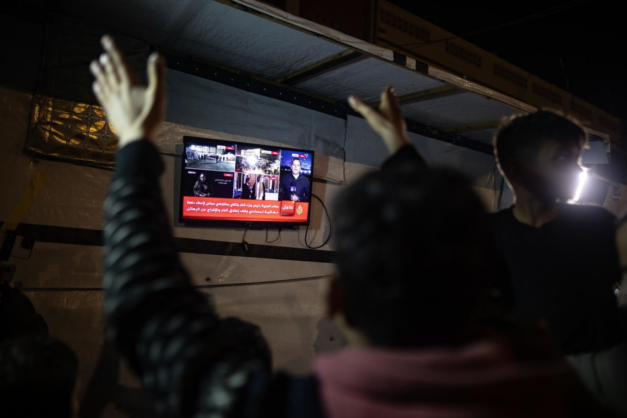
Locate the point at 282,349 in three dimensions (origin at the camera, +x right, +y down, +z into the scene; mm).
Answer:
(-320, 1446, 3789)

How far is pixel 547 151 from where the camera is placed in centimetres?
142

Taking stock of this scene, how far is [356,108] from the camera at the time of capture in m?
1.17

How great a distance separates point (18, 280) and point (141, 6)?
6.98 ft

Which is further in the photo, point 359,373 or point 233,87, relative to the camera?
point 233,87

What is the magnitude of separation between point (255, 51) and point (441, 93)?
5.92ft

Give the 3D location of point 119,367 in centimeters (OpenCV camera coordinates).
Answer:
(-154, 127, 294)

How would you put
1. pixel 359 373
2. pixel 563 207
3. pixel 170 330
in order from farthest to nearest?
pixel 563 207 → pixel 170 330 → pixel 359 373

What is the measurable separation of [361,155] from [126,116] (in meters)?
3.77

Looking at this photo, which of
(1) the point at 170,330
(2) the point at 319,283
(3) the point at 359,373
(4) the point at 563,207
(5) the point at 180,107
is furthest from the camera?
(2) the point at 319,283

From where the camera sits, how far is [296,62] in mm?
3264

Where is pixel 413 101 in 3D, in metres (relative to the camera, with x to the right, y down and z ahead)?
(1.06, -1.14, 3.91)

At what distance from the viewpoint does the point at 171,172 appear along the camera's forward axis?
328 cm

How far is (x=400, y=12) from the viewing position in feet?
10.7

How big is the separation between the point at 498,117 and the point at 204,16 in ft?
10.8

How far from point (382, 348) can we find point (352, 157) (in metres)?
3.89

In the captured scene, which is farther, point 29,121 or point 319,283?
point 319,283

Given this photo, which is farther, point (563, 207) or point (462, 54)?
point (462, 54)

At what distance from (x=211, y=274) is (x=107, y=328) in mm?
2910

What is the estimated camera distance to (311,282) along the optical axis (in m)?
4.10

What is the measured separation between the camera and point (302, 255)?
4.04 metres

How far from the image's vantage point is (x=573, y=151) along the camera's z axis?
1.42m

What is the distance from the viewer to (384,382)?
458mm
